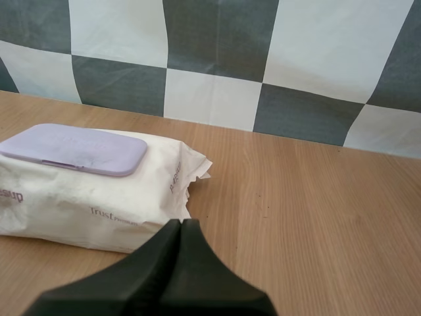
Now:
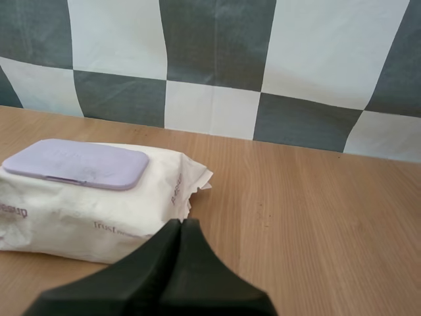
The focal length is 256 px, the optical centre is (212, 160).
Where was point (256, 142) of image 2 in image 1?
[256, 134]
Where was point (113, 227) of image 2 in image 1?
[110, 213]
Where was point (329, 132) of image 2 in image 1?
[330, 126]
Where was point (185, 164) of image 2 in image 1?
[184, 153]
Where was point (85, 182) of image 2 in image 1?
[83, 167]
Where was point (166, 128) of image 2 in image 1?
[165, 117]
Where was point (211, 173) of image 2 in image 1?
[210, 163]
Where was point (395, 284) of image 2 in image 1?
[391, 276]
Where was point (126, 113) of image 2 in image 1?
[125, 101]
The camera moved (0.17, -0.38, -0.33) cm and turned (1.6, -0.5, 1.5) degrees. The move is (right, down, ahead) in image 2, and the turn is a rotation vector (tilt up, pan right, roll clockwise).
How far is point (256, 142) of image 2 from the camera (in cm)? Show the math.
In image 1: (256, 134)
Lens distortion: small
Corrected for the turn = (256, 134) rotated by (-1.6, 0.5, -1.5) degrees = (258, 140)
Parallax in x = 258 − 256 = 2 px, too small to triangulate
Depth ≈ 44.3 cm
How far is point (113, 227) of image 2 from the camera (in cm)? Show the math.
In image 1: (110, 213)
Lens distortion: small
Corrected for the turn = (110, 213) rotated by (-1.6, 0.5, -1.5) degrees = (113, 223)
Parallax in y = 223 − 227 = -4 px, too small to triangulate
Depth ≈ 19.7 cm
